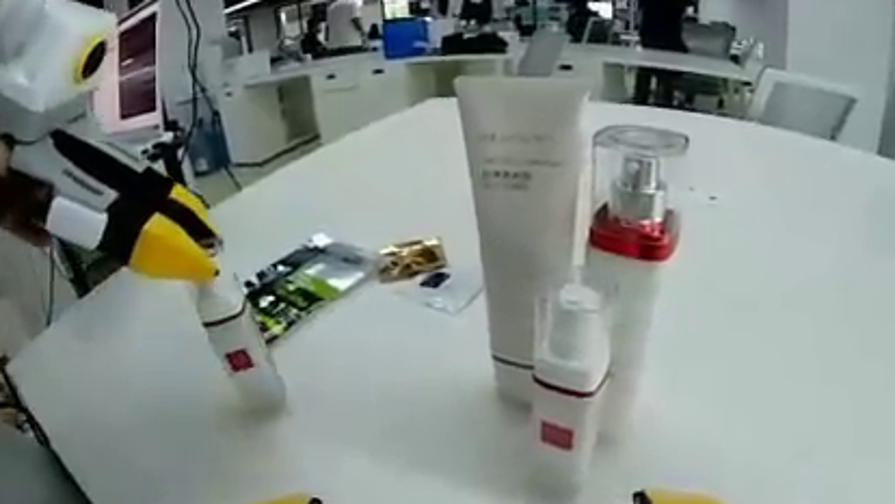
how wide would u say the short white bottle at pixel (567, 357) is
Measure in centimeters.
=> 2.9
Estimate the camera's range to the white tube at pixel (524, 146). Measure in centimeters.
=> 19.5
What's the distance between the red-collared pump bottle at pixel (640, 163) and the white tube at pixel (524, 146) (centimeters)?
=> 5.3
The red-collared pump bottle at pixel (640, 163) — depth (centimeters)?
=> 17.2
